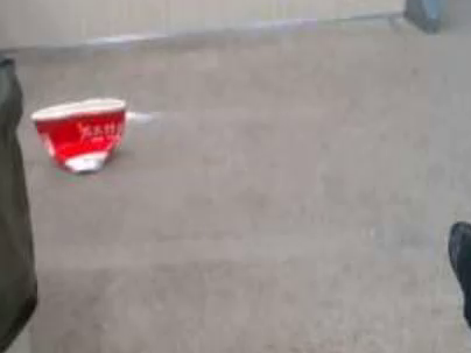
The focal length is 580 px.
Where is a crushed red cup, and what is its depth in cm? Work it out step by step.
Position in the image: (81, 132)
Endpoints: (44, 143), (123, 130)
Size in pixels = √((123 - 44)² + (143 - 130)²) = 80 px
Real size ≈ 13.3 cm
Distance from the camera = focal length × real size / size in pixels = 580 × 13.3 / 80 = 96.4 cm
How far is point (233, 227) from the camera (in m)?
0.80
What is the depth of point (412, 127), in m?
0.98
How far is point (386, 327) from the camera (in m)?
0.61
